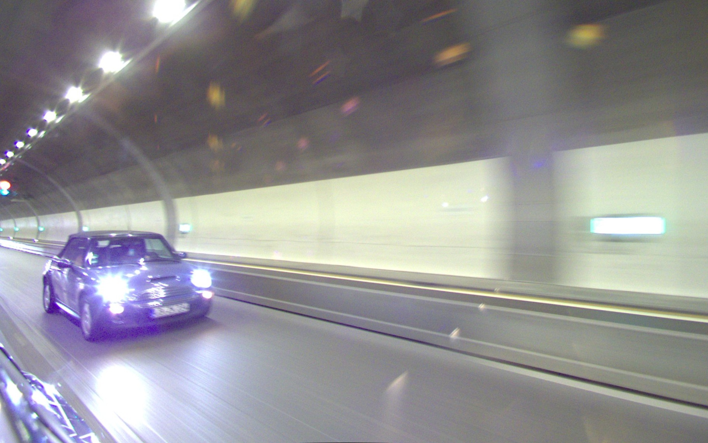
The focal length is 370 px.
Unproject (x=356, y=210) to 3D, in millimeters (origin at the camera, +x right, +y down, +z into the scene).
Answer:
(270, -317, 12351)

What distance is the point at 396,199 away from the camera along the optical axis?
11.3m

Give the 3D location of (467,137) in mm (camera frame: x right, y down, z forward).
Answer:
(3020, -2034, 9324)

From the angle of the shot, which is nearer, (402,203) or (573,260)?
(573,260)

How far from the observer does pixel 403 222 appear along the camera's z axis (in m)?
11.1

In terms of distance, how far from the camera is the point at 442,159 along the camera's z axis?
32.7 ft

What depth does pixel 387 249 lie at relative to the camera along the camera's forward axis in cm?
1141

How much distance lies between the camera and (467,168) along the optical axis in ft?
31.6

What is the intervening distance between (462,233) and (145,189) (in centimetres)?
2064

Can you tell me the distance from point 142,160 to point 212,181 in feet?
19.6

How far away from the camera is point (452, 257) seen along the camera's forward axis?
32.6 feet

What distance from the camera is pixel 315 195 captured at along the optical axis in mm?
13551

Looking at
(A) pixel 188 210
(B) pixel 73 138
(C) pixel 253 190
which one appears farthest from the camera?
(B) pixel 73 138

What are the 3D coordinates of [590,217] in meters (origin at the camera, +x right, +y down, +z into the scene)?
(5.25, -0.07, 7.97)

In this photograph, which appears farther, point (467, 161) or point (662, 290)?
point (467, 161)

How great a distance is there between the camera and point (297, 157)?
13.4 metres

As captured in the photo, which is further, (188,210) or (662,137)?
(188,210)

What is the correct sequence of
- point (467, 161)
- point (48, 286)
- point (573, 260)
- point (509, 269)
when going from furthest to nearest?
1. point (467, 161)
2. point (509, 269)
3. point (573, 260)
4. point (48, 286)

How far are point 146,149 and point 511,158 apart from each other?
59.4 ft

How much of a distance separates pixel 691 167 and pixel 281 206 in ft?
40.1

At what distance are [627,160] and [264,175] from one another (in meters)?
11.9

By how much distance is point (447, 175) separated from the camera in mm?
10027

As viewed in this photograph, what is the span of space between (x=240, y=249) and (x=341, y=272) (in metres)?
7.70
